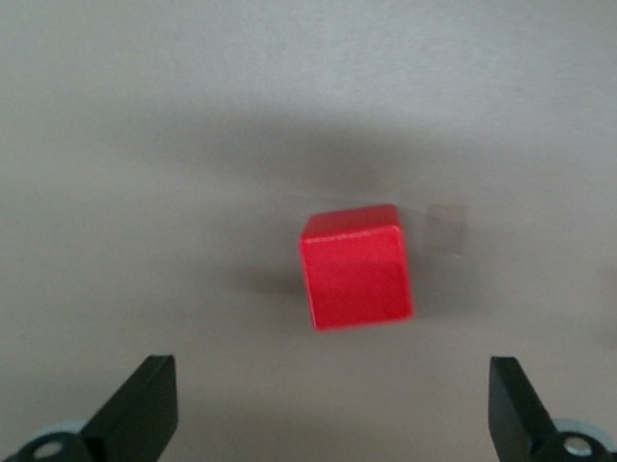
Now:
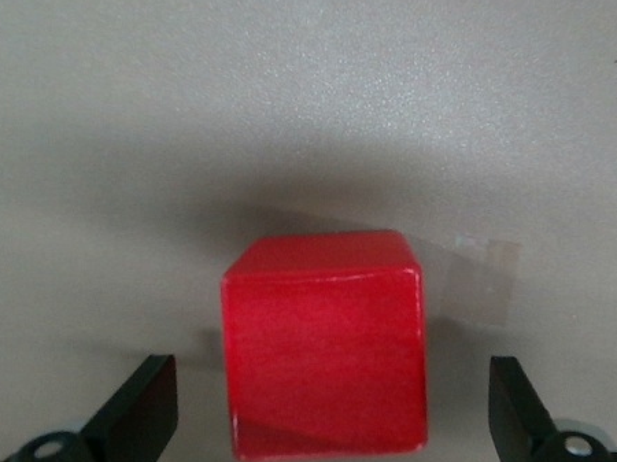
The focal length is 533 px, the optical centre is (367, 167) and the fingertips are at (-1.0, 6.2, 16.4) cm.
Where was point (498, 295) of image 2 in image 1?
[456, 237]
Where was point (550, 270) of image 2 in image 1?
[487, 220]
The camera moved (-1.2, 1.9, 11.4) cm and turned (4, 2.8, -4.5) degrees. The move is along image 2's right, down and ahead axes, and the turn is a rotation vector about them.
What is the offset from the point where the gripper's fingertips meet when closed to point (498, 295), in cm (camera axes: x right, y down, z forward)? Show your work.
Match in image 1: (456, 237)
Lens distortion: small
Without the rotation = (456, 237) rotated by (-4, -2.8, 4.5) degrees = (423, 280)
Shift in x = 423 - 498 = -75 px
Pixels from centre = 423 - 367 = 56 px
Depth = (focal length * move right - pixels from centre * move ahead) / shift = (533 * (-1.2) - 56 * 11.4) / (-75) = (-639.6 - 638.4) / (-75) = -1278 / (-75) = 17.0 cm
Right of the camera = (x - centre x) * depth / focal length = (498 - 367) * 17.0 / 533 = 4.2 cm
Down from the camera = (y - centre y) * depth / focal length = (295 - 167) * 17.0 / 533 = 4.1 cm
Offset = (right, down, depth) - fingertips = (4.2, 4.1, 17.0) - (-1.0, 6.2, 16.4) = (5.2, -2.1, 0.6) cm
Between the fingers? no
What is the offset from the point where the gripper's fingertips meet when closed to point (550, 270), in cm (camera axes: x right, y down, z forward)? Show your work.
Match in image 1: (487, 220)
Lens distortion: small
Without the rotation = (487, 220) rotated by (-4, -2.8, 4.5) degrees = (455, 265)
Shift in x = 455 - 550 = -95 px
Pixels from centre = 455 - 367 = 88 px
Depth = (focal length * move right - pixels from centre * move ahead) / shift = (533 * (-1.2) - 88 * 11.4) / (-95) = (-639.6 - 1003.2) / (-95) = -1642.8 / (-95) = 17.3 cm
Right of the camera = (x - centre x) * depth / focal length = (550 - 367) * 17.3 / 533 = 5.9 cm
Down from the camera = (y - centre y) * depth / focal length = (270 - 167) * 17.3 / 533 = 3.3 cm
Offset = (right, down, depth) - fingertips = (5.9, 3.3, 17.3) - (-1.0, 6.2, 16.4) = (6.9, -2.9, 0.9) cm
Between the fingers? no
